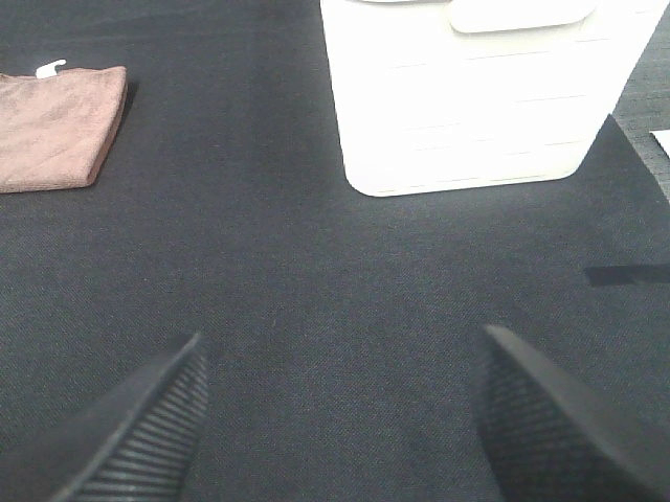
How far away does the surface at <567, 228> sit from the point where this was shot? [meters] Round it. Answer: 0.44 meters or so.
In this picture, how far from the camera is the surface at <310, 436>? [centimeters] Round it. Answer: I'd say 35 centimeters.
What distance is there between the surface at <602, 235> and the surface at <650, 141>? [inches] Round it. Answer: I get 48 inches.
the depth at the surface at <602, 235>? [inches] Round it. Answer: 17 inches.
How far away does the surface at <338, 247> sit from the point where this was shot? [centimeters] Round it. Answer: Roughly 44 centimeters.
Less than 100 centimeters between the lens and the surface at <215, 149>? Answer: Yes.
